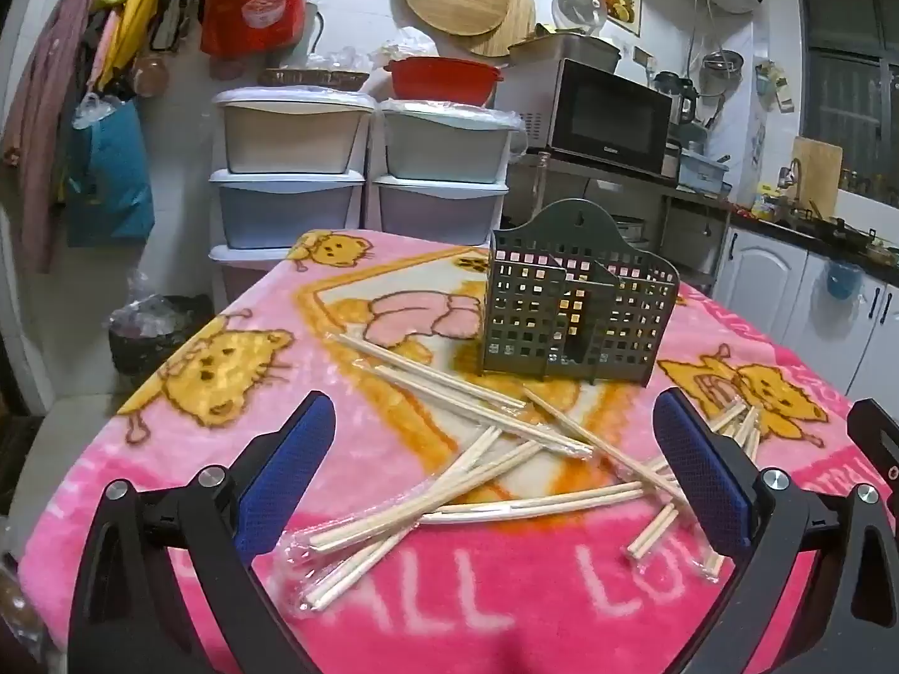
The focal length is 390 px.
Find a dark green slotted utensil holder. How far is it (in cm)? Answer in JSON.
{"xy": [574, 310], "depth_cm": 34.6}
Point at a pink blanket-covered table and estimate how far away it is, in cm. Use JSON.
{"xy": [539, 603], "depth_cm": 14.5}
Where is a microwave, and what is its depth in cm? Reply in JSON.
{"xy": [602, 118], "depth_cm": 96.9}
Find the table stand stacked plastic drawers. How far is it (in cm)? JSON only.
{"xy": [293, 174], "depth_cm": 71.2}
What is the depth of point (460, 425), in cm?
28.0
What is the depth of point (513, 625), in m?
0.132
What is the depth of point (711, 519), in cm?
6.8
